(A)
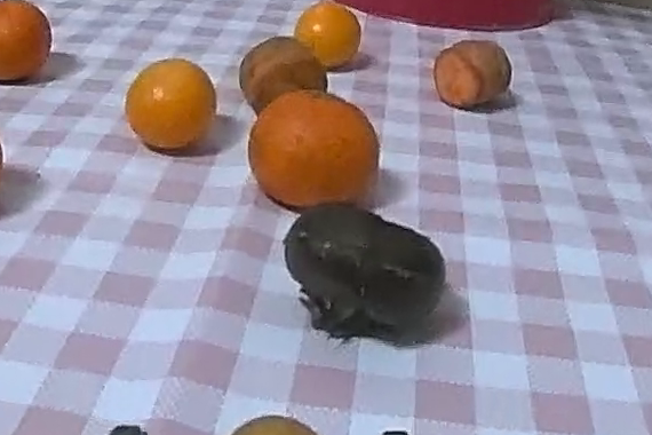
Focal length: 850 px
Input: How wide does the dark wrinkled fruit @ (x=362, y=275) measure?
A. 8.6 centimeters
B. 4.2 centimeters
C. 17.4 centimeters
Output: B
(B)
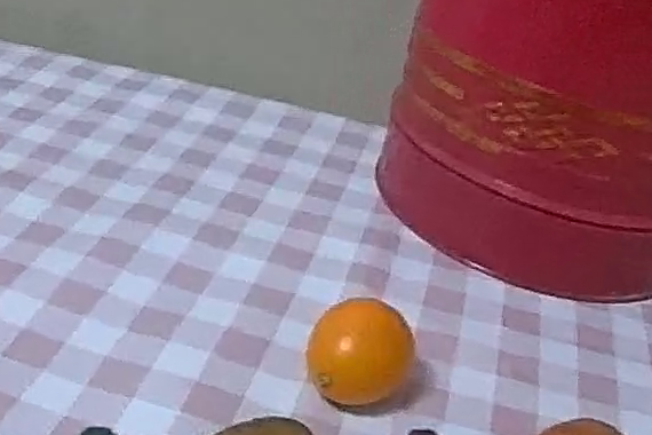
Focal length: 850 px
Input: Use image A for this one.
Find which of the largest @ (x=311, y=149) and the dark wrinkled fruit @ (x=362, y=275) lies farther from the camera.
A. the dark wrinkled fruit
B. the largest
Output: B
